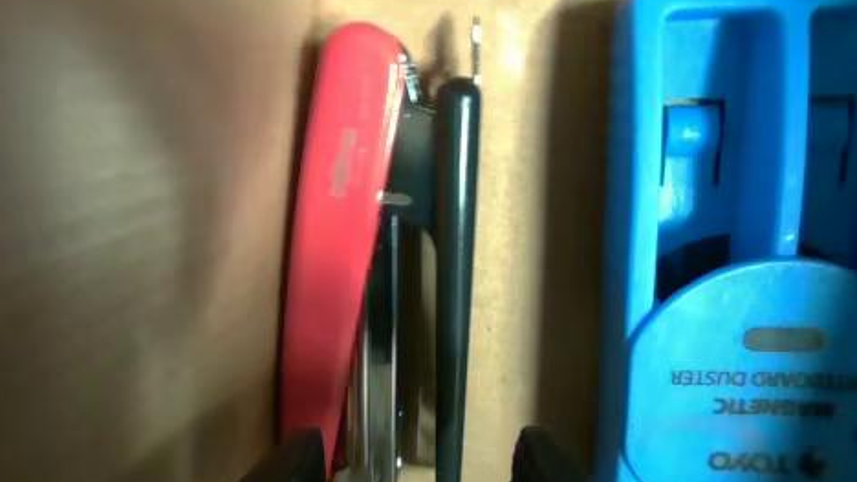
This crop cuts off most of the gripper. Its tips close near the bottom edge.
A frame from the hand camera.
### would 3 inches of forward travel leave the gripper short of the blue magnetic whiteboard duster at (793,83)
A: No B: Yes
A

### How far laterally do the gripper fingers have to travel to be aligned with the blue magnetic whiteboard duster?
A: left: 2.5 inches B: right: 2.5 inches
B

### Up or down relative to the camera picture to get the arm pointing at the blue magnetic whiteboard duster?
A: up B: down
A

